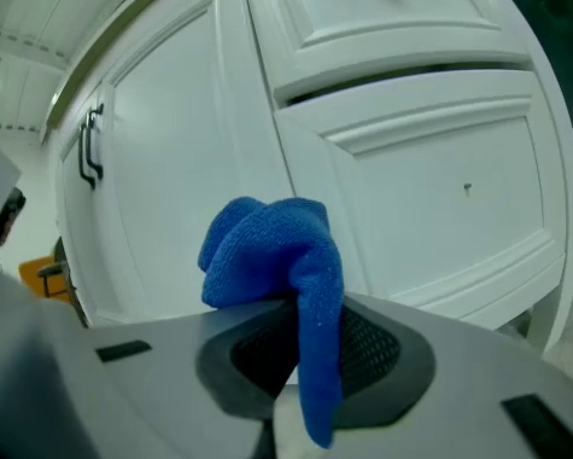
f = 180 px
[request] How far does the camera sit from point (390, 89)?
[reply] Around 9.8 centimeters
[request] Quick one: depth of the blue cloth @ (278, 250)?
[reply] Around 8.4 centimeters
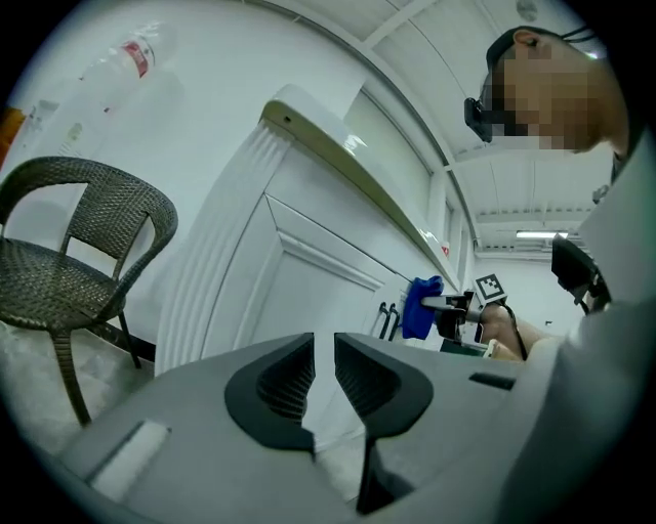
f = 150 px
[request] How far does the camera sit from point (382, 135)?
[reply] Around 131.2 centimeters
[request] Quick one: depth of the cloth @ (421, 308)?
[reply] Around 33.5 centimeters
